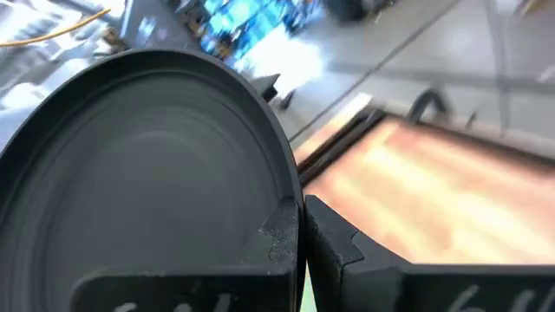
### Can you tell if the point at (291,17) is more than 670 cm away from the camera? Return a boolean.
False

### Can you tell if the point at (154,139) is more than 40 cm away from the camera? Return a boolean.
False

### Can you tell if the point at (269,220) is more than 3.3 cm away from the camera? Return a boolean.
True

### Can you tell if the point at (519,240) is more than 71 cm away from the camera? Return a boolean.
False

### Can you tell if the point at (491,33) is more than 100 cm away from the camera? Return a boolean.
True

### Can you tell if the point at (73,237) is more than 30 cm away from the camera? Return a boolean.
False

